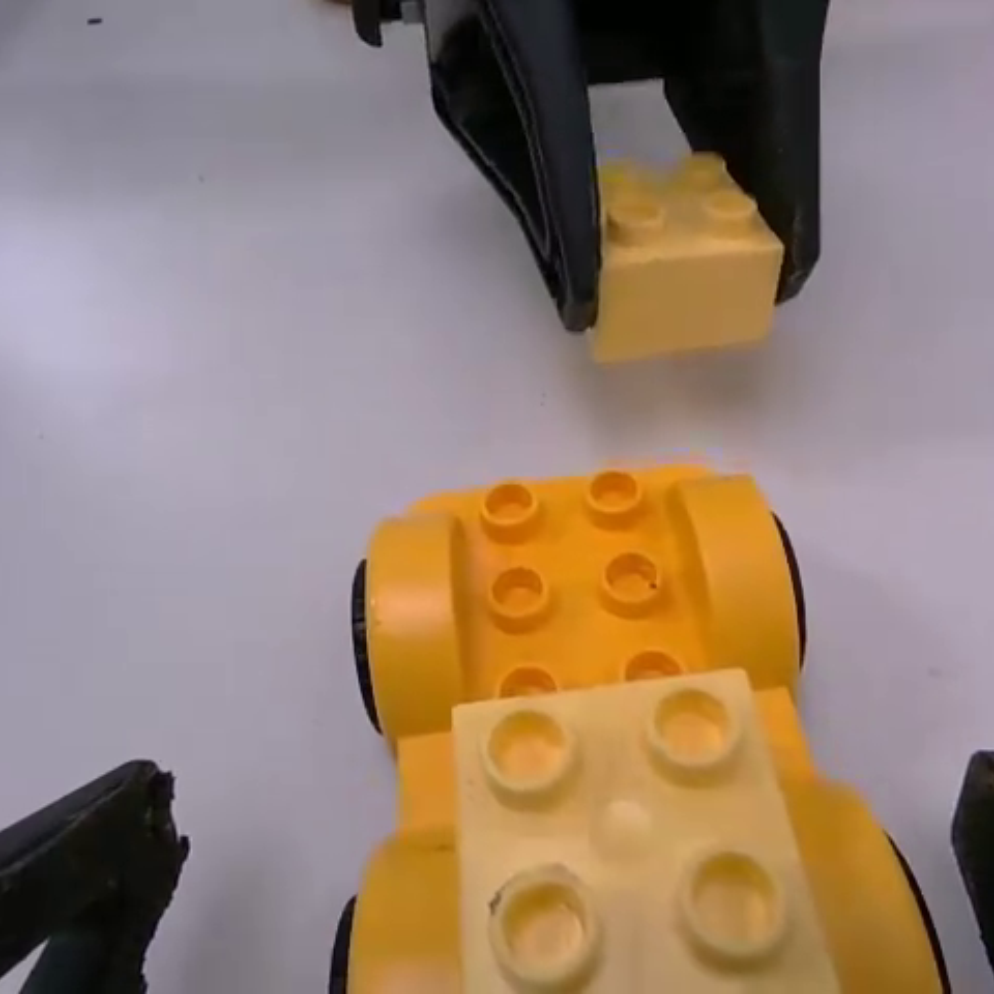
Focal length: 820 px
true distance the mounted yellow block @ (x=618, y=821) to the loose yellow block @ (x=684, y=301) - 0.09m
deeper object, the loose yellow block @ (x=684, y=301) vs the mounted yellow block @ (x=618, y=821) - the loose yellow block
